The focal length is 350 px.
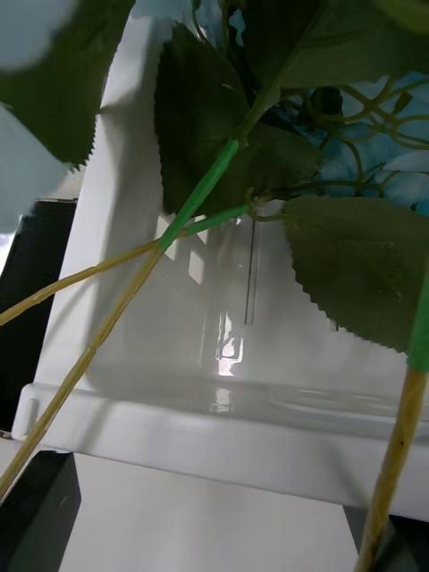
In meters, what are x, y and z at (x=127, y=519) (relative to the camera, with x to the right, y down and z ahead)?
(-0.050, 0.137, 0.203)

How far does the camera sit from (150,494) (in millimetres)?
204

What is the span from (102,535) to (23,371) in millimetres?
115

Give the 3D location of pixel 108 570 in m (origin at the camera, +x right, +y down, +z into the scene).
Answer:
(-0.059, 0.163, 0.198)

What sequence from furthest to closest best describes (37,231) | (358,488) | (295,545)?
(37,231) → (295,545) → (358,488)

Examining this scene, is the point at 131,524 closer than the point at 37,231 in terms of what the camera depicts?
Yes

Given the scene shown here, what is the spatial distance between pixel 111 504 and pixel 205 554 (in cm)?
6.2

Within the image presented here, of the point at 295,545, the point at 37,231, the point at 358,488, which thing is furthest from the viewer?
the point at 37,231

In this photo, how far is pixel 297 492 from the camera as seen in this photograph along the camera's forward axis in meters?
0.099

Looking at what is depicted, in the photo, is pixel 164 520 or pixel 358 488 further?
pixel 164 520

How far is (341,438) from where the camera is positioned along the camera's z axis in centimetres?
10.5

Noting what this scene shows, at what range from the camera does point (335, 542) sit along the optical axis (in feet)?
0.583

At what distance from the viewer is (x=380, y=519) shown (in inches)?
3.29

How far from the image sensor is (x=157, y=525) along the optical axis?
0.199 meters

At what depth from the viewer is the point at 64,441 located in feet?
0.387

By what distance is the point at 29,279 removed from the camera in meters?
0.264

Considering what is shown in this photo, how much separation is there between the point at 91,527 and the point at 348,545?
0.475 ft

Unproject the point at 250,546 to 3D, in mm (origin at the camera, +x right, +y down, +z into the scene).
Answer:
(20, 139, 185)

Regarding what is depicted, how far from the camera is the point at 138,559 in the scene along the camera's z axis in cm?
19.6

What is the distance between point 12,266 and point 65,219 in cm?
5.5

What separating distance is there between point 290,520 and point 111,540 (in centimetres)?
10.5

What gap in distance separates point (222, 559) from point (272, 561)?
1.03 inches
